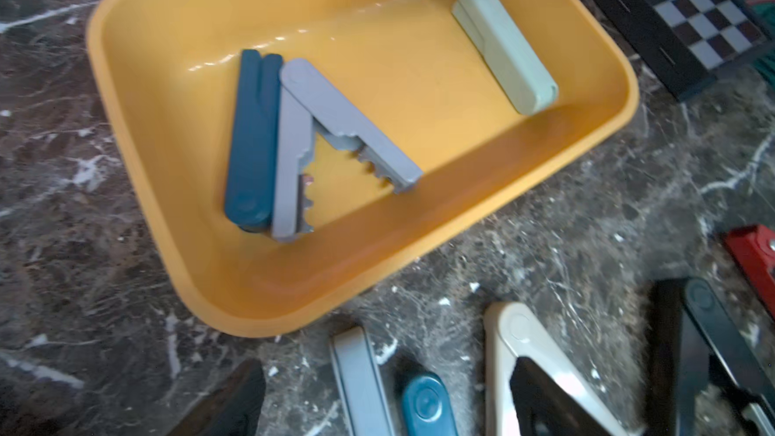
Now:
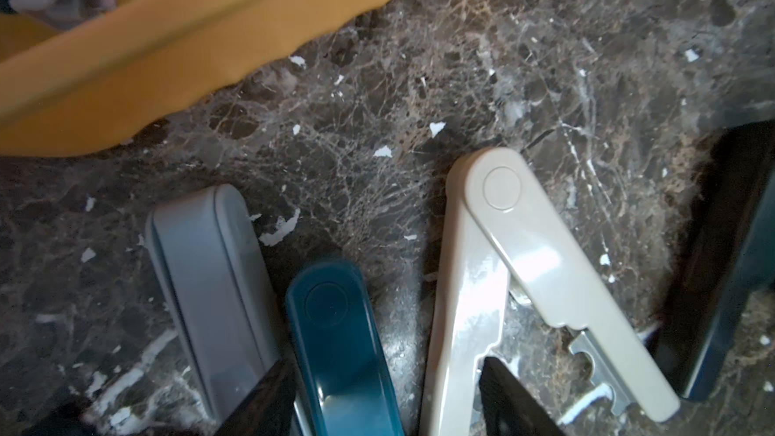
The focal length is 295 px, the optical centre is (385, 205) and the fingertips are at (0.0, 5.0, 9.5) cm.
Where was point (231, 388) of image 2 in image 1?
out of view
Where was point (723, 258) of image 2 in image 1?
[670, 372]
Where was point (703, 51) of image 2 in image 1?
[625, 235]
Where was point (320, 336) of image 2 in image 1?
[425, 427]
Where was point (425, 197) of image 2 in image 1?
[471, 330]
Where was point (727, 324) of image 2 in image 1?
[686, 422]
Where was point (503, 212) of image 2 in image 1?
[523, 342]
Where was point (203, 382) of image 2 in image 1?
out of view
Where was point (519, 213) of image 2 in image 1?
[532, 342]
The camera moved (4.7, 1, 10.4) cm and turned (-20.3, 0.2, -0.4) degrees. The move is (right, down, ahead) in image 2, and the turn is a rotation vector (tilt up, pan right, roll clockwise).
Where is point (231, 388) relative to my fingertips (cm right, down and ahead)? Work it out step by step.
In image 1: out of view, so can't triangulate
Estimated depth ~ 10.1 cm
Right of the camera ~ -5.3 cm
Down from the camera ~ 5.9 cm
Offset = (right, down, depth) - fingertips = (-5.3, 5.9, 10.1) - (0.0, 5.0, 9.5) = (-5.3, 0.9, 0.6) cm
Between the fingers? no
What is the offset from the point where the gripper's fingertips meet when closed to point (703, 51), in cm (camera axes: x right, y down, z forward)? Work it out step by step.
In image 1: (625, 235)
Lens distortion: small, but non-square pixels can throw off triangulation
Estimated depth ~ 16.2 cm
Right of the camera ~ 17.5 cm
Down from the camera ~ -7.9 cm
Offset = (right, down, depth) - fingertips = (17.5, -7.9, 16.2) - (0.0, 5.0, 9.5) = (17.5, -12.9, 6.7) cm
Between the fingers? no
